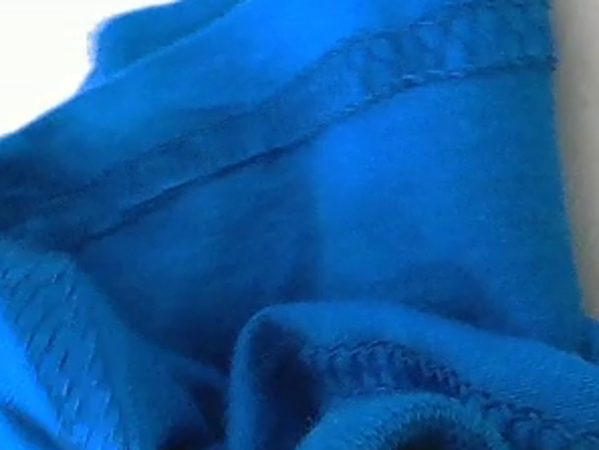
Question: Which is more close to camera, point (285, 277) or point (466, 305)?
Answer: Point (466, 305)

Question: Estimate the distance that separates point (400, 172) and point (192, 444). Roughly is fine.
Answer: 2 in

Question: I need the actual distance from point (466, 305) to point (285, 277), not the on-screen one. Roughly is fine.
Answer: 1 in

